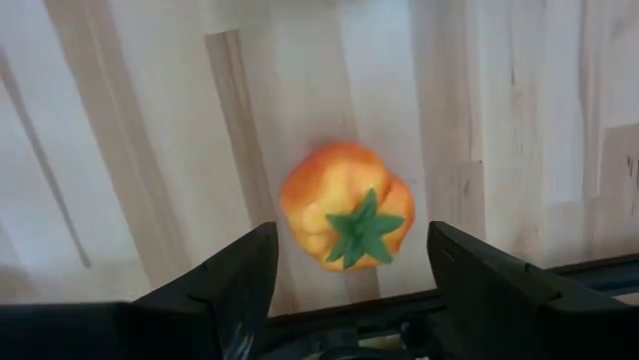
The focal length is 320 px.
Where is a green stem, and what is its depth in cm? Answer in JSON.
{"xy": [346, 219], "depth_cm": 17.7}
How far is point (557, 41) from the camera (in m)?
0.214
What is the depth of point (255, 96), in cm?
21.4
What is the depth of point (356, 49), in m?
0.208
